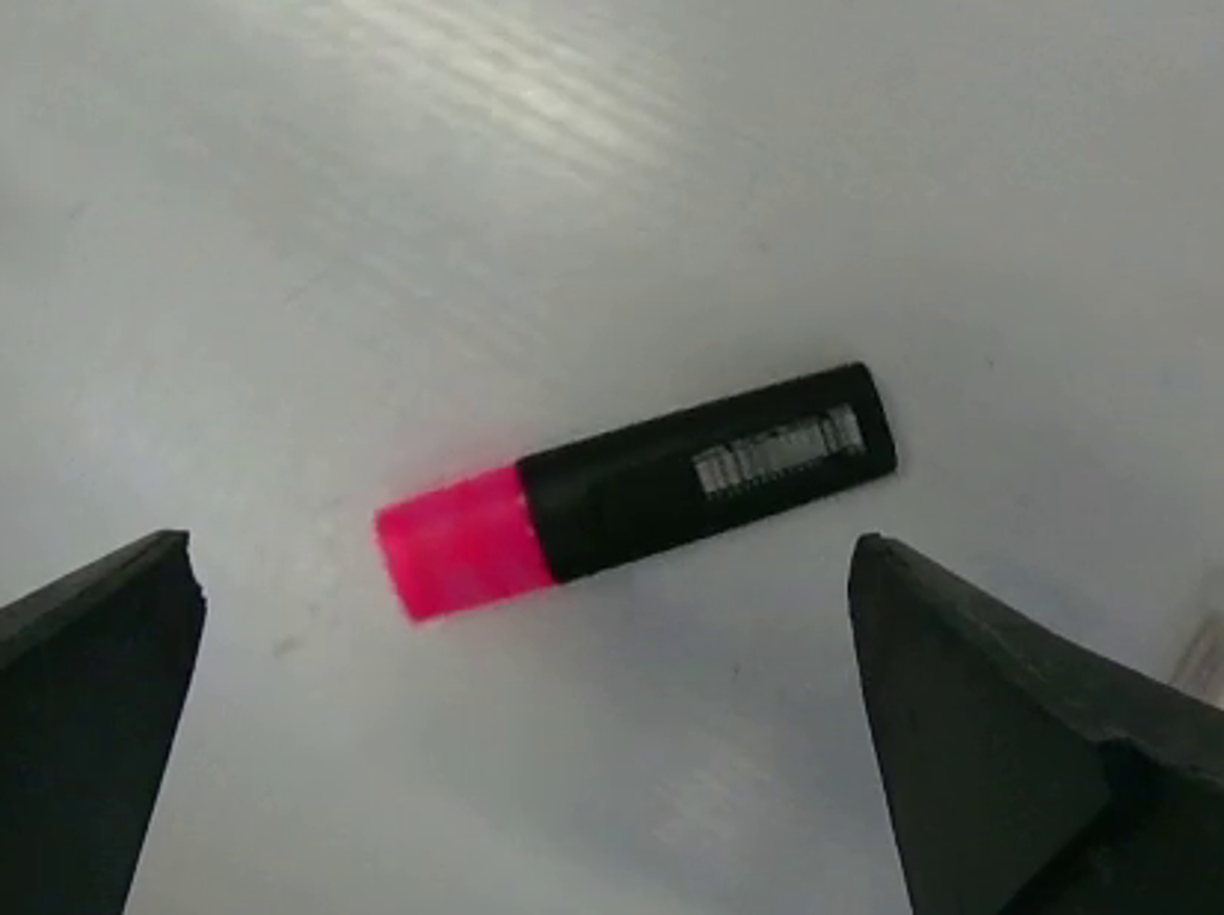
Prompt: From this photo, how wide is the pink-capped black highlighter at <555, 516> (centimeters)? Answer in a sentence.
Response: The real-world width of the pink-capped black highlighter at <555, 516> is close to 2.5 cm.

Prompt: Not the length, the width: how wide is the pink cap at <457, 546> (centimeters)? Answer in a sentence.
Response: To grasp the pink cap at <457, 546>, the gripper must open about 3.1 cm.

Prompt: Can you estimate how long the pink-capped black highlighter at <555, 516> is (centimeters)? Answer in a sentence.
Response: The span of the pink-capped black highlighter at <555, 516> along its longest direction is 10.4 cm.

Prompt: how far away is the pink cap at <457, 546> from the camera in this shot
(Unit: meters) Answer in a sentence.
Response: In camera coordinates, the pink cap at <457, 546> has a depth of 0.235 m.

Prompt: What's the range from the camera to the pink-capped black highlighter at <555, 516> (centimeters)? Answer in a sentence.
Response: The camera sees the pink-capped black highlighter at <555, 516> at a depth of 23.1 cm.

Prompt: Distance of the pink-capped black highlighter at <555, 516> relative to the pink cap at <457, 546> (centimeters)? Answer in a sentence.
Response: The distance separating the pink cap at <457, 546> and the pink-capped black highlighter at <555, 516> is roughly 2.1 cm.

